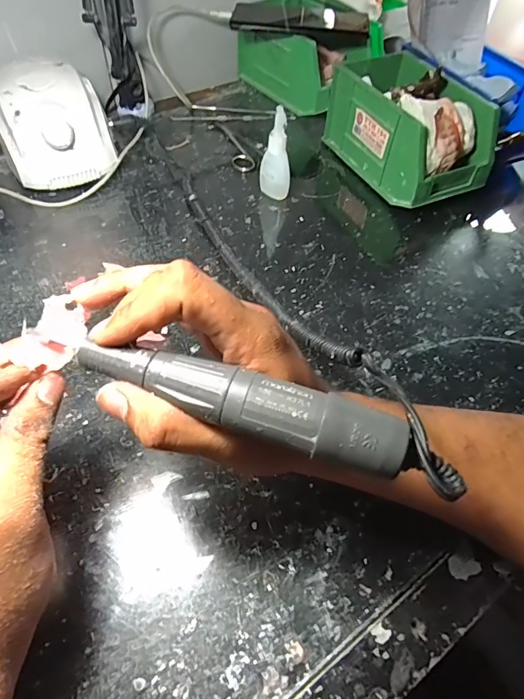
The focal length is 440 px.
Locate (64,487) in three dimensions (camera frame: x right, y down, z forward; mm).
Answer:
(-123, 86, 273)

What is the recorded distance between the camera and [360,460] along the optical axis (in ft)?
0.55

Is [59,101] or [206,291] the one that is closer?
[206,291]

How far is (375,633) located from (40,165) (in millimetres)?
471

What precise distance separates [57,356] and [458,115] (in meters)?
0.43

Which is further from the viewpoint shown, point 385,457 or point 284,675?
point 284,675

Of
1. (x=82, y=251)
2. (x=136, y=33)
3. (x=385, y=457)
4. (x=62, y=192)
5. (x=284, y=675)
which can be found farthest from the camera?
(x=136, y=33)

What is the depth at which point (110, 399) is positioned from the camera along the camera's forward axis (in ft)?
0.61

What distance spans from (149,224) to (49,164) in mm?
111

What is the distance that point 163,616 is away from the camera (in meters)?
0.23

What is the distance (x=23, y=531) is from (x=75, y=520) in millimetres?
97

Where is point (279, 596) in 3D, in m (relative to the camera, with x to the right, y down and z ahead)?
(0.010, 0.137, 0.244)

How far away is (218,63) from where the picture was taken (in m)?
0.60

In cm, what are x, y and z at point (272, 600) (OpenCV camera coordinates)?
(0.6, 13.9, 24.2)

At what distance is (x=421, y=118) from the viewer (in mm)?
403

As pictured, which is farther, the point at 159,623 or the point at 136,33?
the point at 136,33

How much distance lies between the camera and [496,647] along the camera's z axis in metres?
0.92

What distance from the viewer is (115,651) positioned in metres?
0.23

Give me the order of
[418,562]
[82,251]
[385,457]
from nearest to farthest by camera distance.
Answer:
[385,457] → [418,562] → [82,251]

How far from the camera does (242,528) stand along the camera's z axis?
10.39 inches

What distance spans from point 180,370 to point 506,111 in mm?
504

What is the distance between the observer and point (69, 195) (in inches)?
17.62

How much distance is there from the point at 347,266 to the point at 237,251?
4.09 inches
